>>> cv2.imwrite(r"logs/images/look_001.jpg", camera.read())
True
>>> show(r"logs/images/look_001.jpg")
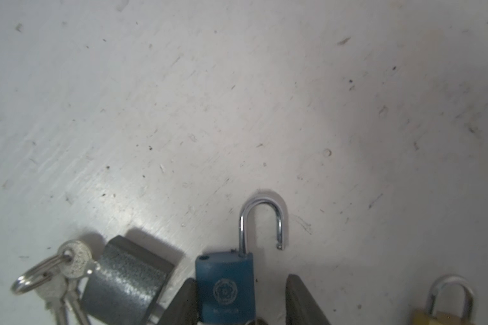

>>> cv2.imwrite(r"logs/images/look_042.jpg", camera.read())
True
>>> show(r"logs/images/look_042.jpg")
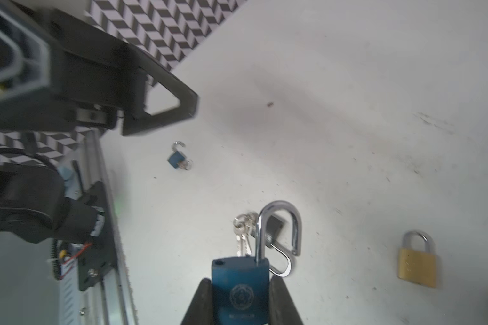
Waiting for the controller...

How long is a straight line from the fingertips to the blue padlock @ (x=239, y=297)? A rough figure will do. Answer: 14 mm.
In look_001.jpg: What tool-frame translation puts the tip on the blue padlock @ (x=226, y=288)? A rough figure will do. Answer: 3 mm to the left, then 11 mm up, then 5 mm back.
